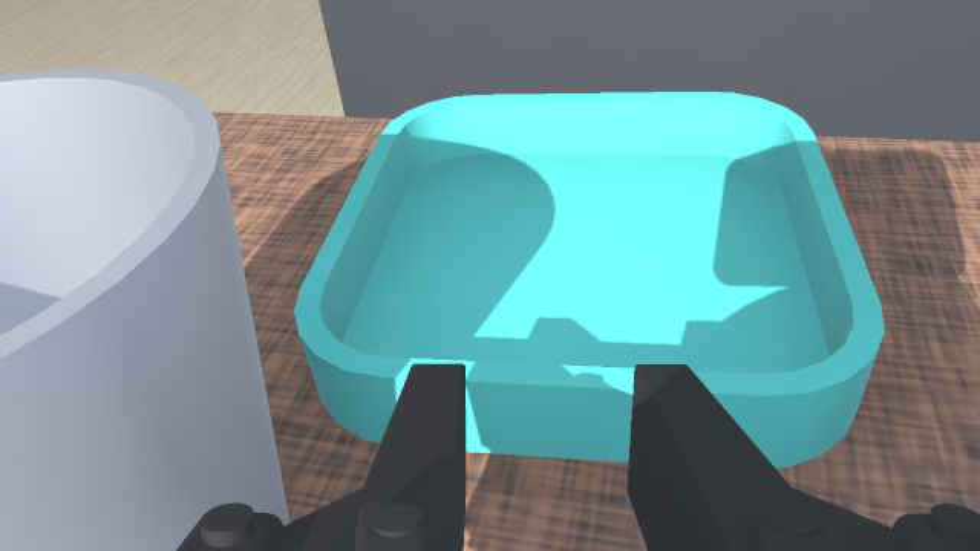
<question>Work out how much the end effector should move sideways and vertically to point at the cup. Round it.</question>
<answer>About 4 cm left and 3 cm up.</answer>
<question>After a 4 cm push forward along its pointing axis, is the end effector still shy of the tray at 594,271?</question>
<answer>yep</answer>
<question>Which direction and how far sideways to align the fingertips with the spot at 66,169? Round it.</question>
<answer>7 cm left, approximately.</answer>
<question>From the wrist camera view, is the tray on the gripper's left side?</question>
<answer>nope</answer>
<question>left or right of the gripper, the spot at 683,66?</question>
<answer>For the spot at 683,66, it's right.</answer>
<question>how far forward along the gripper's axis is the spot at 683,66 relative to the finger tips
Round it.</question>
<answer>I'd say 37 cm.</answer>
<question>Describe the move, relative to the hand, that would put the fingertips at the spot at 824,478. Round it.</question>
<answer>5 cm right, 2 cm down and 2 cm forward from the fingertips.</answer>
<question>how far till the fingertips are even with the spot at 66,169
Round it.</question>
<answer>1 cm more.</answer>
